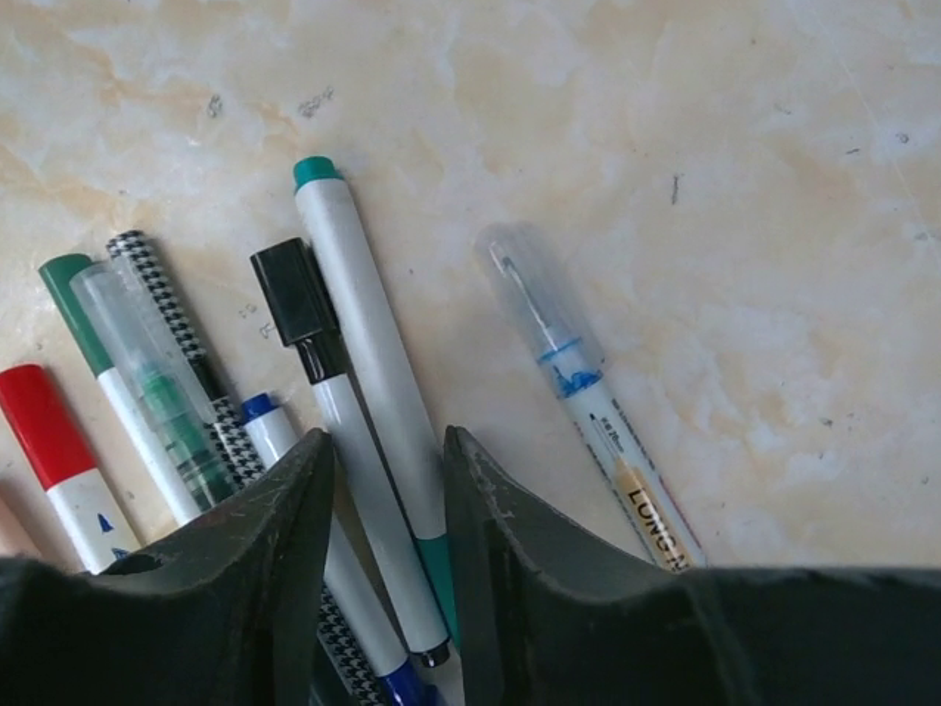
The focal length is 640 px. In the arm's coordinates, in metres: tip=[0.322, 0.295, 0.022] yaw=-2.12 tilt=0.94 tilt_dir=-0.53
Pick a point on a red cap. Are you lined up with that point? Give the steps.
Red cap: at (37, 414)
Going straight down, the gripper lands at: (387, 444)
Offset right in the picture ≈ -0.084 m
Offset up in the picture ≈ 0.006 m
Picture right, in the arm's axes = (cos(yaw), sin(yaw)) = (cos(-2.12), sin(-2.12)) = (-0.522, -0.853)
Picture up, in the arm's axes = (-sin(yaw), cos(yaw)) = (0.853, -0.522)
Move = offset right · picture right + offset up · picture up = -0.084 · (-0.522, -0.853) + 0.006 · (0.853, -0.522) = (0.049, 0.069) m
New position = tip + move = (0.322, 0.295) + (0.049, 0.069) = (0.371, 0.364) m
Length of the move = √(0.049² + 0.069²) = 0.085 m
Lined up (within 0.02 m)? 0.085 ≥ 0.02, so no
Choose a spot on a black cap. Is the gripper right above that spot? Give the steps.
Black cap: at (285, 264)
Going straight down, the gripper lands at: (387, 444)
Offset right in the picture ≈ -0.024 m
Offset up in the picture ≈ 0.041 m
Picture right, in the arm's axes = (cos(yaw), sin(yaw)) = (cos(-2.12), sin(-2.12)) = (-0.522, -0.853)
Picture up, in the arm's axes = (-sin(yaw), cos(yaw)) = (0.853, -0.522)
Move = offset right · picture right + offset up · picture up = -0.024 · (-0.522, -0.853) + 0.041 · (0.853, -0.522) = (0.048, -0.001) m
New position = tip + move = (0.322, 0.295) + (0.048, -0.001) = (0.370, 0.294) m
Length of the move = √(0.048² + (-0.001)²) = 0.048 m
Lined up (within 0.02 m)? 0.048 ≥ 0.02, so no
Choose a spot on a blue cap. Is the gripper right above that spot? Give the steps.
Blue cap: at (258, 404)
Going straight down, the gripper lands at: (387, 444)
Offset right in the picture ≈ -0.030 m
Offset up in the picture ≈ 0.010 m
Picture right, in the arm's axes = (cos(yaw), sin(yaw)) = (cos(-2.12), sin(-2.12)) = (-0.522, -0.853)
Picture up, in the arm's axes = (-sin(yaw), cos(yaw)) = (0.853, -0.522)
Move = offset right · picture right + offset up · picture up = -0.030 · (-0.522, -0.853) + 0.010 · (0.853, -0.522) = (0.024, 0.020) m
New position = tip + move = (0.322, 0.295) + (0.024, 0.020) = (0.346, 0.315) m
Length of the move = √(0.024² + 0.020²) = 0.031 m
Lined up (within 0.02 m)? 0.031 ≥ 0.02, so no
